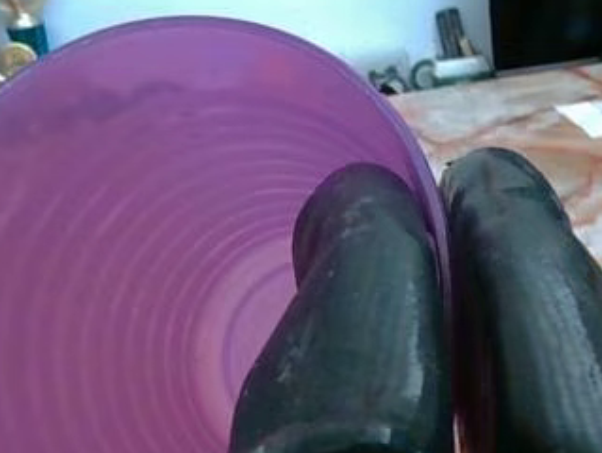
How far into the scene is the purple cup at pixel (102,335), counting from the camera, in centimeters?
About 13.6 cm.

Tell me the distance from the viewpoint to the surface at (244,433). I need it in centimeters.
About 6.5 cm.

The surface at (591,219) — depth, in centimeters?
About 49.0 cm.

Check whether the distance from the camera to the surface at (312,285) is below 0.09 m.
Yes.

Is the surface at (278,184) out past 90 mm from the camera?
Yes.

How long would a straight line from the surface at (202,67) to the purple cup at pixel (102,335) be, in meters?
About 0.051 m.

